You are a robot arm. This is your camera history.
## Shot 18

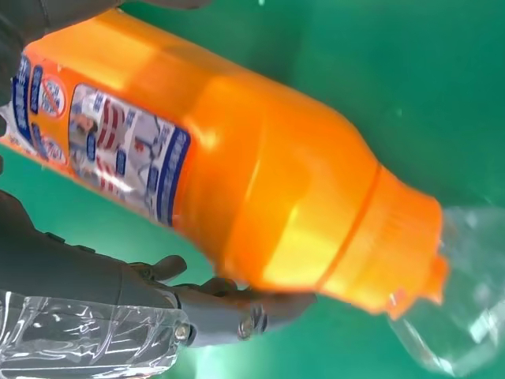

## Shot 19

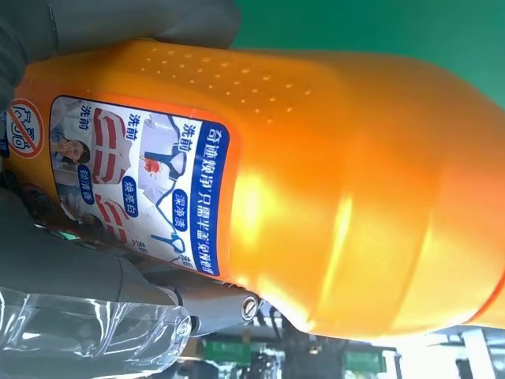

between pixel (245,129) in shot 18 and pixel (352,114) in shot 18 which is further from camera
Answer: pixel (352,114) in shot 18
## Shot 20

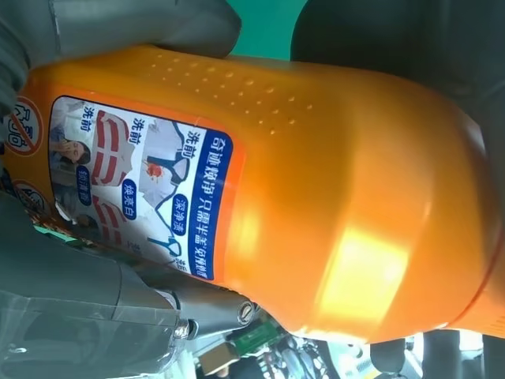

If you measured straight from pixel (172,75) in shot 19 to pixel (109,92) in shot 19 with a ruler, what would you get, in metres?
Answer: 0.018
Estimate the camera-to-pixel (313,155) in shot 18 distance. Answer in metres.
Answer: 0.128
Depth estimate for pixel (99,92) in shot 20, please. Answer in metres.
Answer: 0.092
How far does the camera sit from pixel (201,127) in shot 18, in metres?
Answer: 0.134
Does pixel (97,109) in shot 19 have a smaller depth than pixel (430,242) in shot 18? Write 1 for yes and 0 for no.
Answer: 1
